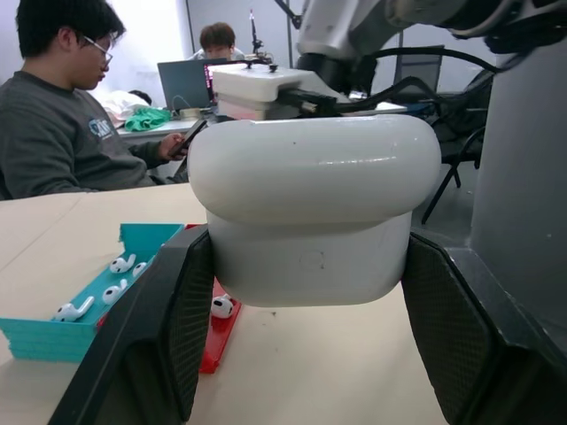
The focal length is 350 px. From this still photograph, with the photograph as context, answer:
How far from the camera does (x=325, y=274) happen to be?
85 millimetres

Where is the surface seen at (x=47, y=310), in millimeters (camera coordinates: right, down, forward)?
(-214, 89, 317)

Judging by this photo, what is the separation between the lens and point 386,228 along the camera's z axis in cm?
8.1

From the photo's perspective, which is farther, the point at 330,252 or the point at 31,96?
the point at 31,96

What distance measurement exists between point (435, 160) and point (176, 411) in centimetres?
7.4

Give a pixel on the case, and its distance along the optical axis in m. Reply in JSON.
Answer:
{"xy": [310, 203], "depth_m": 0.073}

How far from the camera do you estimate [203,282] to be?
0.08 metres

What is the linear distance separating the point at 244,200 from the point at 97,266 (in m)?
0.38

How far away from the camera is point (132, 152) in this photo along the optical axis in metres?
1.14

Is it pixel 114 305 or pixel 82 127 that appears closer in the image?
pixel 114 305

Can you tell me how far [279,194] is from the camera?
0.07 metres

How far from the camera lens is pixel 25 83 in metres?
0.83

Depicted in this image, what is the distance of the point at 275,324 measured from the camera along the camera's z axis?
11.12 inches

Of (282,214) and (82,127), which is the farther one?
(82,127)

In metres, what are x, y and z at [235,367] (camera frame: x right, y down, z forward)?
(-0.032, 0.109, 0.243)

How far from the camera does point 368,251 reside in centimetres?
8.2

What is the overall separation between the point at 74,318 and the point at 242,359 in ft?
0.49
